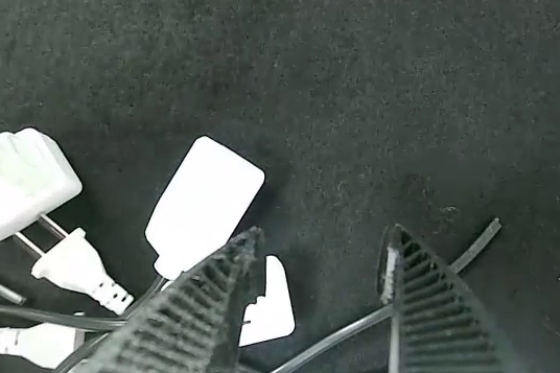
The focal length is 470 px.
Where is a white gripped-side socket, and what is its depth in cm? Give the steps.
Location: (23, 177)
Edge pixels: (26, 129), (26, 227)
Size in the image = 227 - 129 = 98 px
Actual size ~ 4.0 cm
Depth = focal length * actual size / size in the image = 470 * 4.0 / 98 = 19.2 cm
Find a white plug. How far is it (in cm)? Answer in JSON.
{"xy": [46, 344], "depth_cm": 19.2}
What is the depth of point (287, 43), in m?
0.21
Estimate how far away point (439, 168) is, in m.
0.20
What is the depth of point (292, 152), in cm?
20.7
